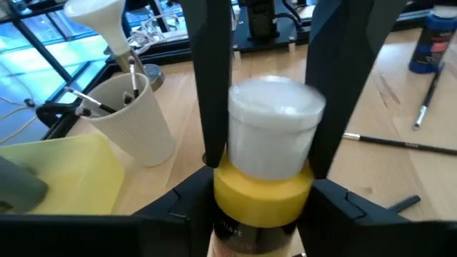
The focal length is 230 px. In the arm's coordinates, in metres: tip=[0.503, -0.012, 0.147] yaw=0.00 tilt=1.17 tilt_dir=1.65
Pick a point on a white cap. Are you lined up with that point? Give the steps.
White cap: pixel (275, 122)
Where the gripper would land if it went straight down: (251, 171)
Gap right in the image ≈ 0.012 m
Gap up in the image ≈ -0.024 m (measured parallel to the ground, though from here the point appears above the landing spot)
Image right, in the arm's axes = (cos(yaw), sin(yaw)) = (cos(0.00), sin(0.00)) = (1.000, 0.000)
Image up, in the arm's axes = (-sin(yaw), cos(yaw)) = (0.000, 1.000)
Move = gap right × image right + gap up × image up = 0.012 × (1.000, 0.000) + (-0.024) × (0.000, 1.000) = (0.012, -0.024) m
Goal = tip + move = (0.503, -0.012) + (0.012, -0.024) = (0.515, -0.036) m
Length of the move = √(0.012² + (-0.024)²) = 0.027 m
Lined up (within 0.02 m)? 0.027 ≥ 0.02, so no
